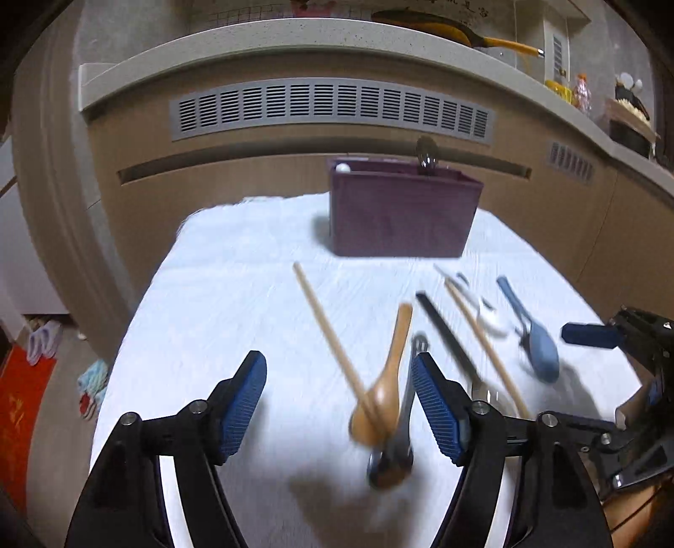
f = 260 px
The spot at pixel column 493, row 97 is at a depth of 33 centimetres.
The distance from the camera to the purple caddy at column 402, row 215 is 28 centimetres.
The camera depth at the wooden spoon at column 386, row 388 is 17 centimetres.
Depth-wise, the spot at pixel column 327, row 119 exceeds the white cloth at column 236, row 295 by 11 centimetres.
In the depth comparison of the spot at pixel column 518, row 361 and the spot at pixel column 202, row 216, the closer one is the spot at pixel column 518, row 361.
Of the two, the spot at pixel column 143, row 332 and the spot at pixel column 387, row 208, the farther is the spot at pixel column 387, row 208.
